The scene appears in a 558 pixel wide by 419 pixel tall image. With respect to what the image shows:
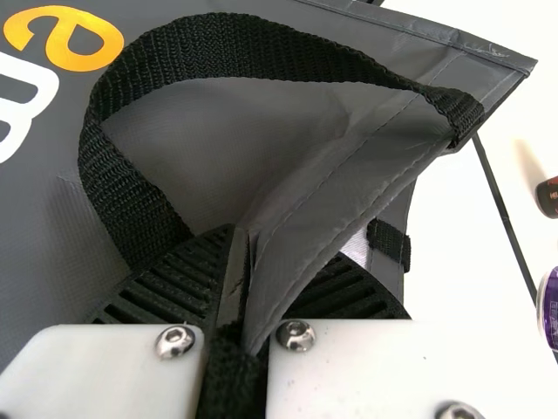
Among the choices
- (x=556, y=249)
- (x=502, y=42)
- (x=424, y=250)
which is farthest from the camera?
(x=502, y=42)

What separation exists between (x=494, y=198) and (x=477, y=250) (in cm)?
9.4

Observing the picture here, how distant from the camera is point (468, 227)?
0.45 meters

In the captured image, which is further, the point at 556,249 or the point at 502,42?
the point at 502,42

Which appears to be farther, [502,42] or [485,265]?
[502,42]

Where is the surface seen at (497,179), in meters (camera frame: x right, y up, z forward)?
(0.321, 0.036, 0.495)

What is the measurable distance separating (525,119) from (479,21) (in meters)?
0.19

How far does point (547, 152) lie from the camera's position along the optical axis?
559 millimetres

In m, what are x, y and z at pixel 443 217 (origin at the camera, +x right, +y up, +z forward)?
(0.211, -0.018, 0.434)

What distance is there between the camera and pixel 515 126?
1.797ft

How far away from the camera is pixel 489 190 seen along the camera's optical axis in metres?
0.48

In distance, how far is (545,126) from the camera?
57.8 cm

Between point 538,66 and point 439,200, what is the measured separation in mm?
414

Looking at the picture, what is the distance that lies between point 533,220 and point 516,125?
0.528 feet

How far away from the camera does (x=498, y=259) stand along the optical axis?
1.479 ft

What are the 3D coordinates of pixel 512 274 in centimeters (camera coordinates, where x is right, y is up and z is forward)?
(31.4, -9.5, 45.3)

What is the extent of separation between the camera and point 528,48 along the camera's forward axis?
2.066ft

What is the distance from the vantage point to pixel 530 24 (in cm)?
65.5

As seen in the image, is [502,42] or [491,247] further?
[502,42]

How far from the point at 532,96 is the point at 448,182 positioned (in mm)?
300

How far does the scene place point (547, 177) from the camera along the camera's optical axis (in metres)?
0.54

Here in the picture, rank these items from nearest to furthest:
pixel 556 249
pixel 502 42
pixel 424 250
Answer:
1. pixel 424 250
2. pixel 556 249
3. pixel 502 42

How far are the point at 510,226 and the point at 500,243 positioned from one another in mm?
40
